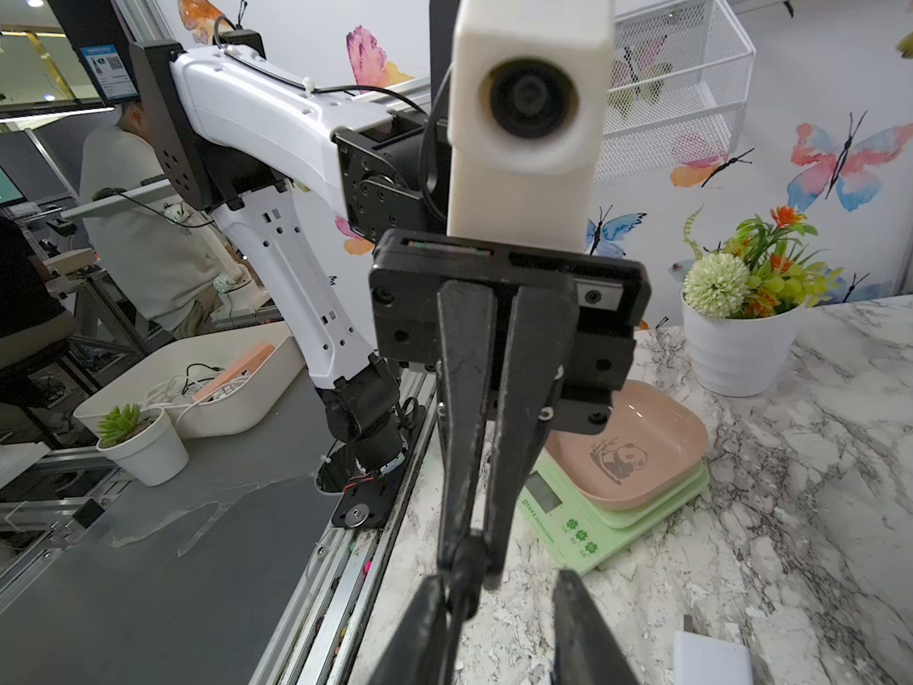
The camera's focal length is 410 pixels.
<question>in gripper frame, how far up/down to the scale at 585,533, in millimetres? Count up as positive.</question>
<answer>-223</answer>
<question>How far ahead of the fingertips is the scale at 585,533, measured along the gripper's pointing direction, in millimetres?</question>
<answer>223</answer>
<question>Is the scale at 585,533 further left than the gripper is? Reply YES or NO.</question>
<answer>NO</answer>
